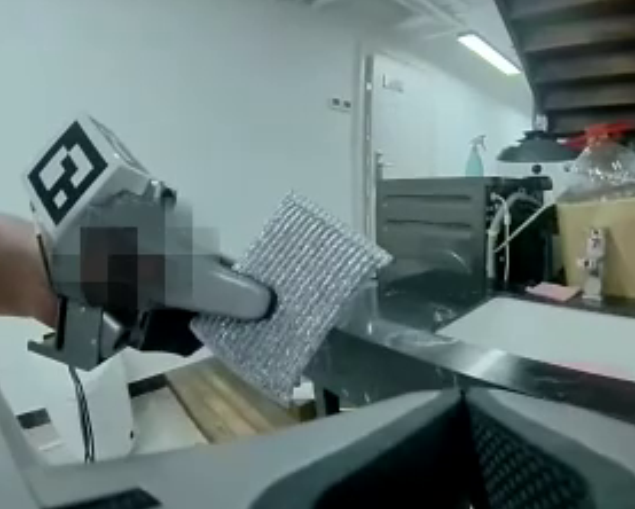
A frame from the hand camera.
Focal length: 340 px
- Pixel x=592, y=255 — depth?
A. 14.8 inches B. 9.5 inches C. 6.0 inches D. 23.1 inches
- D. 23.1 inches
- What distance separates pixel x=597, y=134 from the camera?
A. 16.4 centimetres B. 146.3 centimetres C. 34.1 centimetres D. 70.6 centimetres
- D. 70.6 centimetres
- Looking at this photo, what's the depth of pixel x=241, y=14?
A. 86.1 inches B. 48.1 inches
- A. 86.1 inches
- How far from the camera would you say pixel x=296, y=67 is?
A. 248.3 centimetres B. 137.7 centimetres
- A. 248.3 centimetres
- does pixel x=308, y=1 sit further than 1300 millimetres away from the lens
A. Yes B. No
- A. Yes
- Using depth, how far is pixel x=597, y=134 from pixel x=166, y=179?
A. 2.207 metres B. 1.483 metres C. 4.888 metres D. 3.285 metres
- A. 2.207 metres
